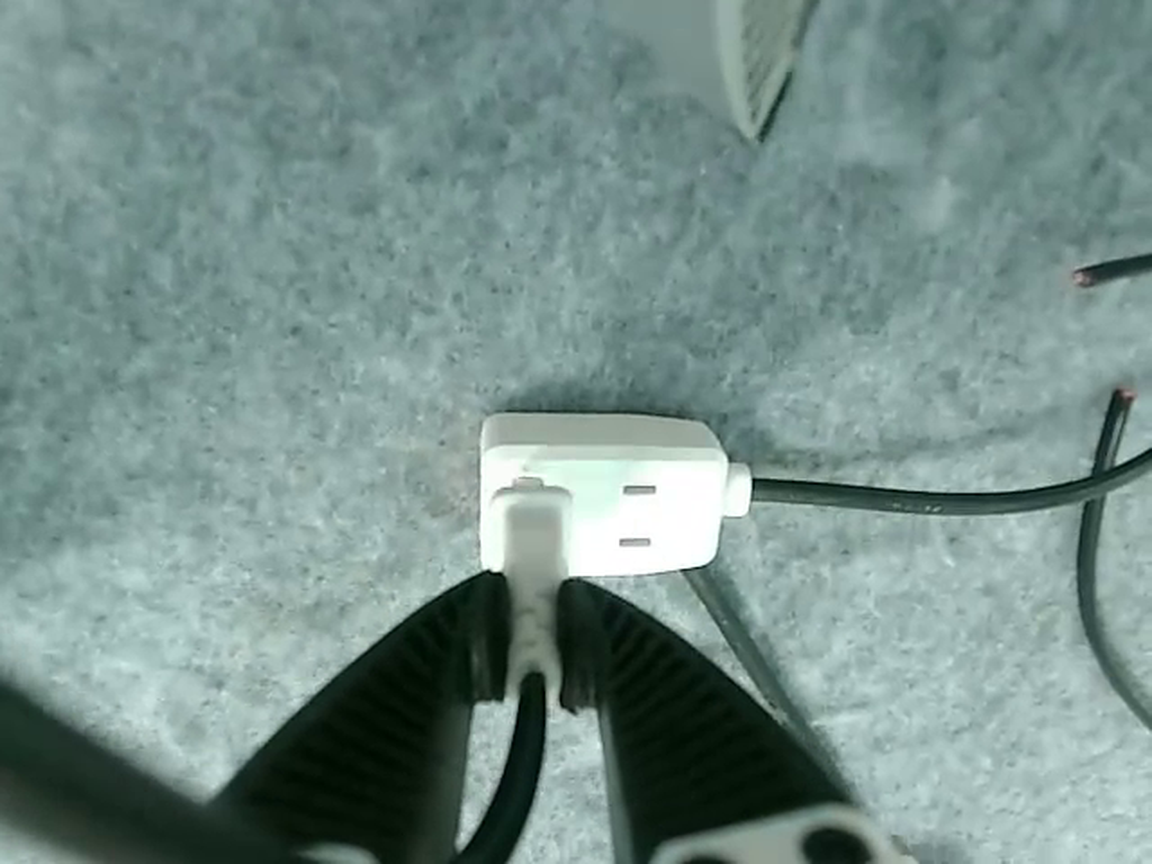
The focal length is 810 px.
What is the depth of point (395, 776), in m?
0.086
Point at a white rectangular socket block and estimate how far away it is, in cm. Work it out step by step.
Pixel: (654, 485)
Endpoints: (615, 414), (615, 575)
Apparent size = 575 - 414 = 161 px
Real size ≈ 3.3 cm
Depth = focal length · real size / apparent size = 810 · 3.3 / 161 = 16.6 cm
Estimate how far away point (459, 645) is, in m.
0.108
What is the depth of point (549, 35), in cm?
14.1
